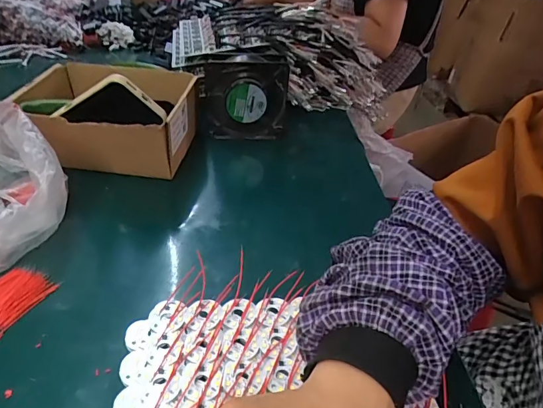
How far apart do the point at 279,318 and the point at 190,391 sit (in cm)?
9.7

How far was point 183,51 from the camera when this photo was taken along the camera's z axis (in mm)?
658

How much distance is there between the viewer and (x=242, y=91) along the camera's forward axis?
0.591 meters

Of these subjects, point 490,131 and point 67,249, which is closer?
point 67,249

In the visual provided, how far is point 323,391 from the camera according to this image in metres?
0.232

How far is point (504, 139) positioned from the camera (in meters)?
0.296

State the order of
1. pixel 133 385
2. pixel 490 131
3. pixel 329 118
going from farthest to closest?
pixel 490 131 → pixel 329 118 → pixel 133 385

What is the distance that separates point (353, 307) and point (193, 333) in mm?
139

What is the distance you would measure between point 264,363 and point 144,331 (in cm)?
10.6

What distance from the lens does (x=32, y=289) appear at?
1.207ft

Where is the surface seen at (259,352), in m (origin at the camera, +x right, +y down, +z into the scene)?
(-0.010, 0.120, 0.319)

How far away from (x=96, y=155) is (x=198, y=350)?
0.312 meters

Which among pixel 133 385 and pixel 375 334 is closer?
pixel 375 334

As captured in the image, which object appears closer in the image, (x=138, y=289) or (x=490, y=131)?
(x=138, y=289)

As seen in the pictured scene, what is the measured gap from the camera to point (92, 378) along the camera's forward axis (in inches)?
11.91

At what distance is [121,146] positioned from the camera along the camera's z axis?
0.499m

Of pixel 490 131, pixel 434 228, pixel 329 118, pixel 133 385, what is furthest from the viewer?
pixel 490 131

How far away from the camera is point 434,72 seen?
243.4cm

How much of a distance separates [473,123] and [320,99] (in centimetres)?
77.9

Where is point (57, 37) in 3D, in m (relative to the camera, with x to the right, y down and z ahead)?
(-0.509, -0.394, 0.944)

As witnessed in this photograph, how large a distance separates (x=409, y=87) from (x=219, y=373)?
1.063 m

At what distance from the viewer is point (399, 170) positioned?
1.016 m

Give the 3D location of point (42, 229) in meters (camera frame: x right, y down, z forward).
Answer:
(-0.233, 0.026, 0.394)
